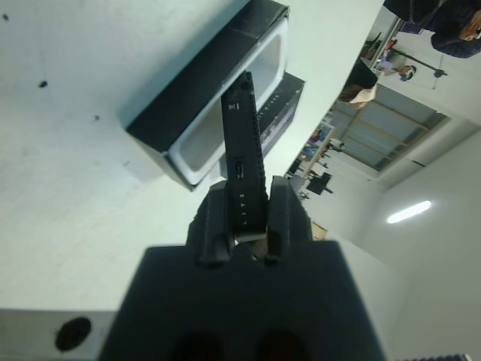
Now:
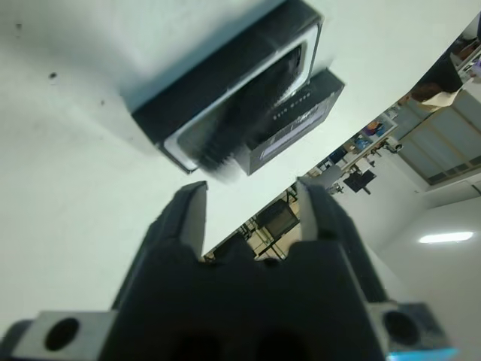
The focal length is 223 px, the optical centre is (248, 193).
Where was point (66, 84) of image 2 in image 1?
[55, 95]
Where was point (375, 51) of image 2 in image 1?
[316, 53]
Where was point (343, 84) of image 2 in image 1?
[303, 81]
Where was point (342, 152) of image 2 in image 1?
[296, 162]
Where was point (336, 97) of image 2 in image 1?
[299, 94]
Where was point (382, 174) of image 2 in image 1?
[336, 172]
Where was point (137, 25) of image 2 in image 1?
[128, 23]
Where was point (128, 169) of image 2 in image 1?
[123, 202]
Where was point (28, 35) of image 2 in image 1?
[13, 31]
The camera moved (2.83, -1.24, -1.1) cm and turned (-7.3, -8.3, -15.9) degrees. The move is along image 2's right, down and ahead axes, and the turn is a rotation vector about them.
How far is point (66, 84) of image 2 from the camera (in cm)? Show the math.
In image 1: (55, 95)
Lens distortion: small
With the camera's turn undone = (55, 95) rotated by (7.3, 8.3, 15.9) degrees = (129, 26)
Parallax in x = 129 - 66 = 63 px
Pixels from centre = 129 - 248 = -119 px
Depth = (focal length × move right - pixels from centre × move ahead) / parallax = (223 × 2.83 - (-119) × (-1.1)) / 63 = (631.09 - 130.9) / 63 = 500.19 / 63 = 7.9 cm
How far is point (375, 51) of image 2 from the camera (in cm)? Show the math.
In image 1: (316, 53)
Lens distortion: small
With the camera's turn undone = (316, 53) rotated by (7.3, 8.3, 15.9) degrees = (409, 31)
Parallax in x = 409 - 375 = 34 px
Pixels from centre = 409 - 248 = 161 px
Depth = (focal length × move right - pixels from centre × move ahead) / parallax = (223 × 2.83 - 161 × (-1.1)) / 34 = (631.09 - (-177.1)) / 34 = 808.19 / 34 = 23.8 cm
